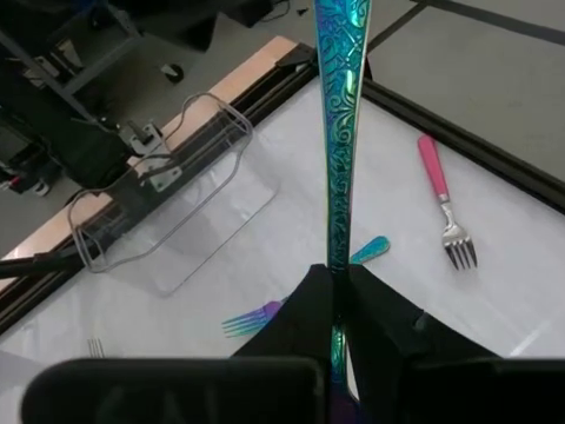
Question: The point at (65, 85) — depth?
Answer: 253.5 cm.

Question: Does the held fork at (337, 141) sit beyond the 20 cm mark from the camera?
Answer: No.

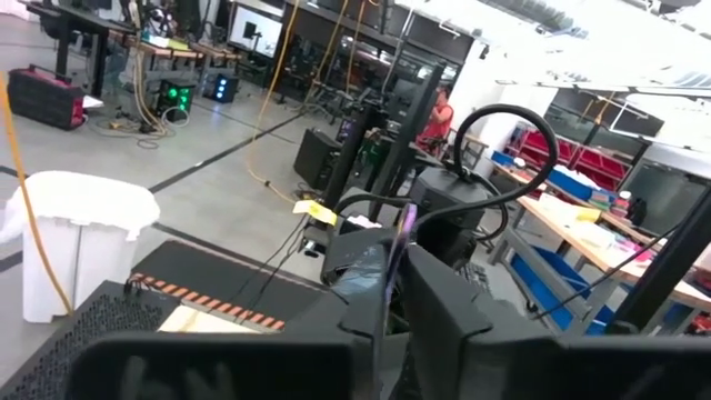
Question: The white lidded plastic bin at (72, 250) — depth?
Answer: 141.7 cm.

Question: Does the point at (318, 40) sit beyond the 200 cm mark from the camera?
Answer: Yes.

